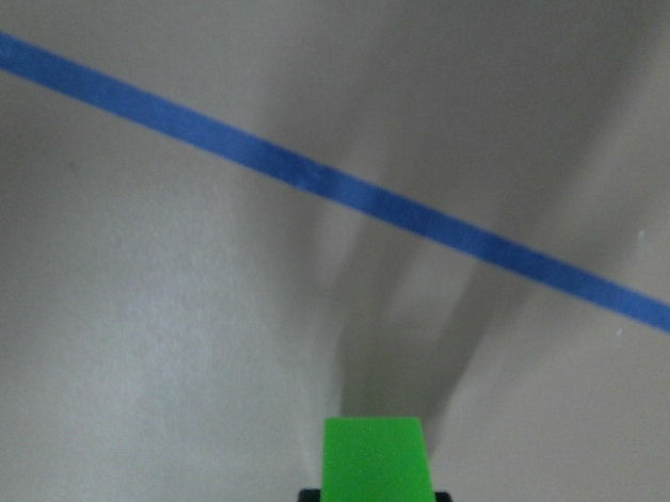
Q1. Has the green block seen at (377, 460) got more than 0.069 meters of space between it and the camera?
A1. yes

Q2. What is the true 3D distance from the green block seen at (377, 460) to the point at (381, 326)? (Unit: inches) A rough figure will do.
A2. 2 inches

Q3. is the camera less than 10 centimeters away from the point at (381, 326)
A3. no

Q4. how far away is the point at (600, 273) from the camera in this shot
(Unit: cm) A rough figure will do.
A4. 18 centimeters

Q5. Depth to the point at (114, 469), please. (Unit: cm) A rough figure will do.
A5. 20 centimeters

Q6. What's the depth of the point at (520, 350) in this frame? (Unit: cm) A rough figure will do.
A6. 19 centimeters

